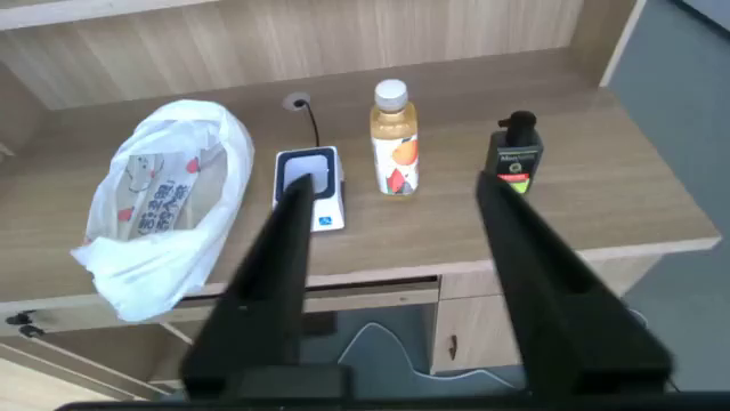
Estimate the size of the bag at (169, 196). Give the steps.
True size ≈ 32.6 cm
Endpoints: (115, 307), (216, 104)
Size in the image = √((216 − 115)² + (307 − 104)²) = 227 px
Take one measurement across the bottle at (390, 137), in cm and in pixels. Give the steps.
True size ≈ 6.0 cm
Endpoints: (370, 138), (416, 136)
Size in the image = √((416 − 370)² + (138 − 136)²) = 46 px
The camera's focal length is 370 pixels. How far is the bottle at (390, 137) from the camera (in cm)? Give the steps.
Distance from the camera = focal length × true size / size in the image = 370 × 6.0 / 46 = 48.3 cm
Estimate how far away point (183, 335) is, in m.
0.770
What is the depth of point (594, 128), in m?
0.638
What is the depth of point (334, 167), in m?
0.552
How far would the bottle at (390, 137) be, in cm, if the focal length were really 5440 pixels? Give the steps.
Distance from the camera = focal length × true size / size in the image = 5440 × 6.0 / 46 = 709.6 cm
